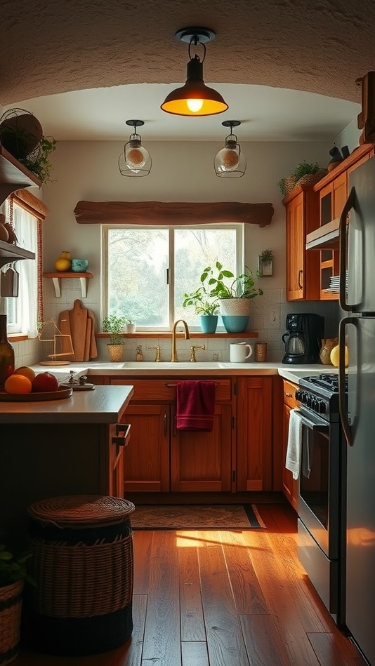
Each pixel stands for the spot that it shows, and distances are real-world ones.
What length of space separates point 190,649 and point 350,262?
5.18ft

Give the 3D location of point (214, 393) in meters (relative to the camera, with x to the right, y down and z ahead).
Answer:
(0.18, 0.41, 4.78)

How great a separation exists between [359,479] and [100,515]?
93 cm

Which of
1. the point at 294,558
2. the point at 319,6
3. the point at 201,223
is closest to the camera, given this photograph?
the point at 319,6

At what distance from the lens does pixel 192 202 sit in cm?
554

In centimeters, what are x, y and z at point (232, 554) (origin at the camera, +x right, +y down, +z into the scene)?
(24, 118, 379)

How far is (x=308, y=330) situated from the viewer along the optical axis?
521cm

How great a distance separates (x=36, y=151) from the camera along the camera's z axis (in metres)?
3.69

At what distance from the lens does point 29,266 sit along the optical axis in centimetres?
514

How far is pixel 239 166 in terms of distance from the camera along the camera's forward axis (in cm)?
483

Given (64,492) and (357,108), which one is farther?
(357,108)

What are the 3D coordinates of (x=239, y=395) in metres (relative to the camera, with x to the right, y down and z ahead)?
(0.36, 0.43, 4.85)

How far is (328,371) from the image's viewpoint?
418 centimetres

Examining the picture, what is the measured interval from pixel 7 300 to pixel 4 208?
68cm

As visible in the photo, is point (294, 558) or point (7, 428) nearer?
point (7, 428)

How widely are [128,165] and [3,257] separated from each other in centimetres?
174

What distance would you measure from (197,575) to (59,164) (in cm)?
340

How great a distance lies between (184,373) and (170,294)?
3.13 ft

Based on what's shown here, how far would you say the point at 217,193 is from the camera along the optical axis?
5563mm

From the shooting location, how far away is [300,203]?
16.5 ft

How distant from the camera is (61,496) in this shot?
2.72m

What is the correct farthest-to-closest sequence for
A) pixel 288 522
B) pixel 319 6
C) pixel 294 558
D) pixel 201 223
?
pixel 201 223
pixel 288 522
pixel 294 558
pixel 319 6

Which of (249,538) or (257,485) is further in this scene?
(257,485)
